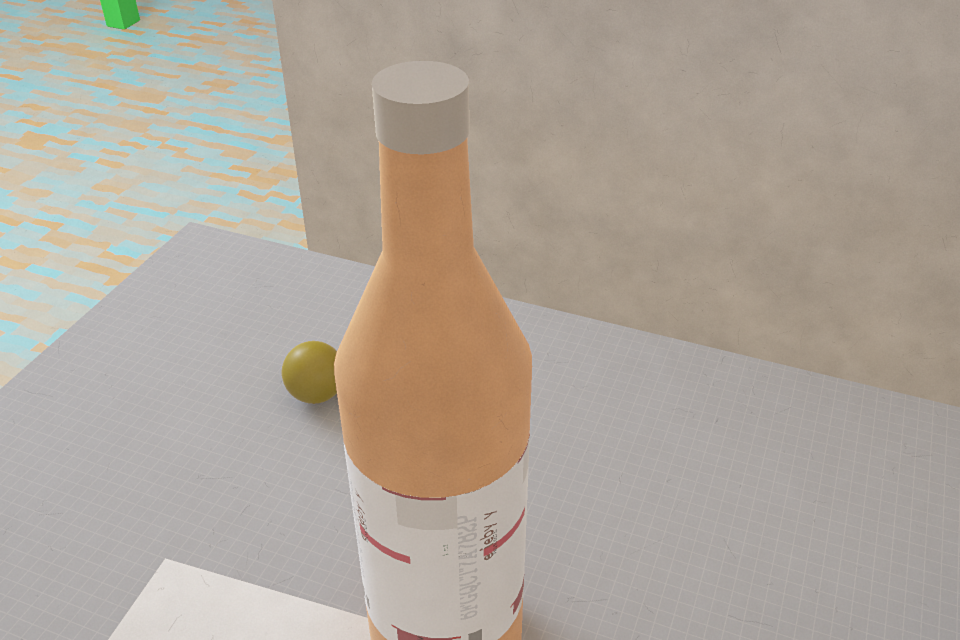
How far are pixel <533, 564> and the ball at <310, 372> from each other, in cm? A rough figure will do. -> 18 centimeters.
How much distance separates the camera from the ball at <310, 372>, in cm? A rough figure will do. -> 59 centimeters.
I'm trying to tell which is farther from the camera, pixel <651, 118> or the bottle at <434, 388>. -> Pixel <651, 118>.
